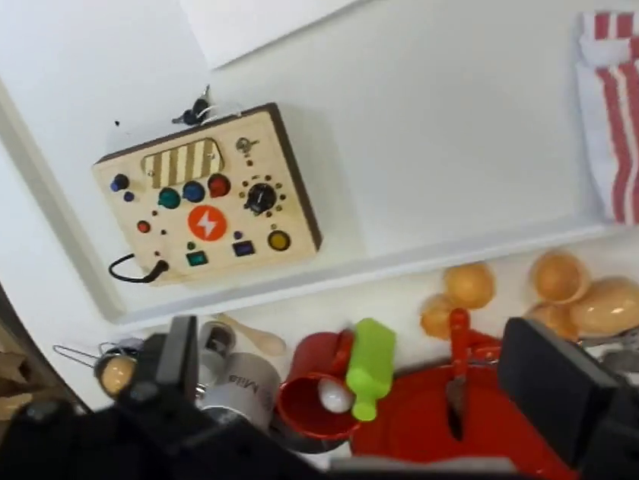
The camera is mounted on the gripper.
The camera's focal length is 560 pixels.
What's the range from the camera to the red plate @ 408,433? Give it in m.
About 0.558 m

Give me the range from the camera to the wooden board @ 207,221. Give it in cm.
About 55.3 cm

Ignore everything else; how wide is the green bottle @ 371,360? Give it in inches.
About 1.8 in

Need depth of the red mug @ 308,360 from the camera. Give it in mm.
About 584 mm

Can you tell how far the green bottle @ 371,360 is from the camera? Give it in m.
About 0.542 m

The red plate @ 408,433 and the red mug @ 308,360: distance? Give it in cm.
About 12.2 cm

